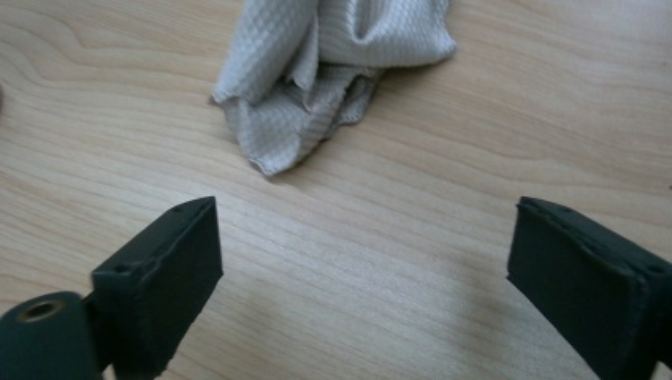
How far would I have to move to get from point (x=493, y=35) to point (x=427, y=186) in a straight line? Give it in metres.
0.091
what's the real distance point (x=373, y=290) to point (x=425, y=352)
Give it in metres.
0.023
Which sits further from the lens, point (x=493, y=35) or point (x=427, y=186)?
point (x=493, y=35)
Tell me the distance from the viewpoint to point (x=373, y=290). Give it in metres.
0.112
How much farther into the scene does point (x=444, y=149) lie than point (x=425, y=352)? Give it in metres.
0.033
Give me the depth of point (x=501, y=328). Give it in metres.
0.104
